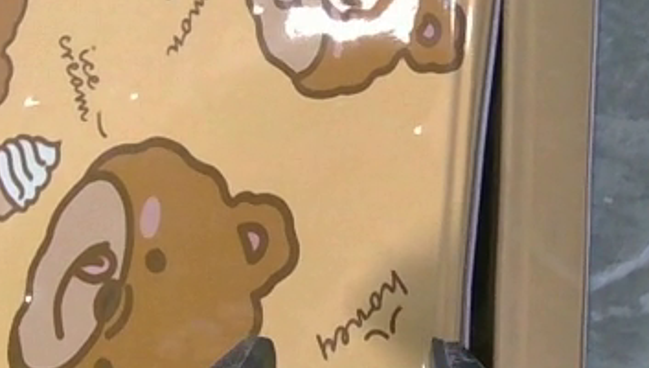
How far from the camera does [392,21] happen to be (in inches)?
6.59

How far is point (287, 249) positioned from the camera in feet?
0.560

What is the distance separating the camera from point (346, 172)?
168 millimetres

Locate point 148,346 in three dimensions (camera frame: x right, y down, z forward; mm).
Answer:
(-40, 37, 183)

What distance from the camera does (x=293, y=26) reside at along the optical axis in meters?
0.179

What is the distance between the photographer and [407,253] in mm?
159

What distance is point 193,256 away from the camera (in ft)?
0.595

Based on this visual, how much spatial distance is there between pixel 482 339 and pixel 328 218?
4.2cm

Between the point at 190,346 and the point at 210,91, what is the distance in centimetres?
5.8

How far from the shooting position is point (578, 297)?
199mm

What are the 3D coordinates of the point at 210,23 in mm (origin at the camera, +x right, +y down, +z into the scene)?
(-26, -37, 190)

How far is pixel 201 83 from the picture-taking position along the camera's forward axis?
0.618ft

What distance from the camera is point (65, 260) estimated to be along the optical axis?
0.200 metres

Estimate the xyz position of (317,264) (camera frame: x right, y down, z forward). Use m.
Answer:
(-0.001, 0.017, 0.167)

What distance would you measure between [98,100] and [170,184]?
0.105 ft

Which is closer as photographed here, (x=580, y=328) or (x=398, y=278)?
(x=398, y=278)

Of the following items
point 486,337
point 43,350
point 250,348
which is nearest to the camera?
point 250,348

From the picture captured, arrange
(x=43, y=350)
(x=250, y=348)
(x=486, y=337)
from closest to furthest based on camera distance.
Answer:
1. (x=250, y=348)
2. (x=486, y=337)
3. (x=43, y=350)

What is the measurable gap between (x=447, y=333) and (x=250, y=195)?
54 mm

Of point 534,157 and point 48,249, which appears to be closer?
point 534,157

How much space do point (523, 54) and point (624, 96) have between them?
0.157ft

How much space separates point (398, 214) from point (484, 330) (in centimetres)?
3.2

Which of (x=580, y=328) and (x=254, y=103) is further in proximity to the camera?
(x=580, y=328)
